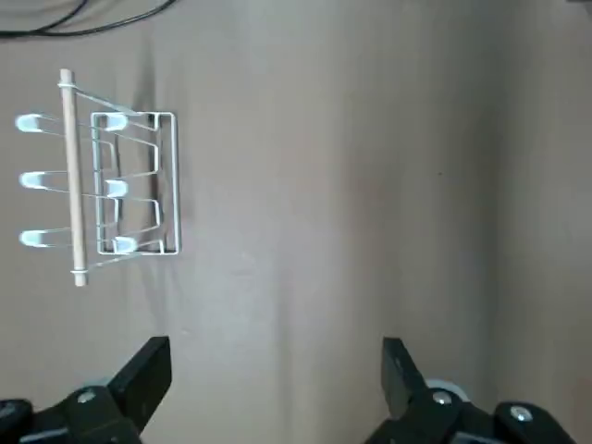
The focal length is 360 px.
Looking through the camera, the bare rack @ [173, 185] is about 59 centimeters away.
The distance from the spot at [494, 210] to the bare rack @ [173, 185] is 53 centimeters.
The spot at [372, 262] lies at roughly 60 centimeters from the camera.
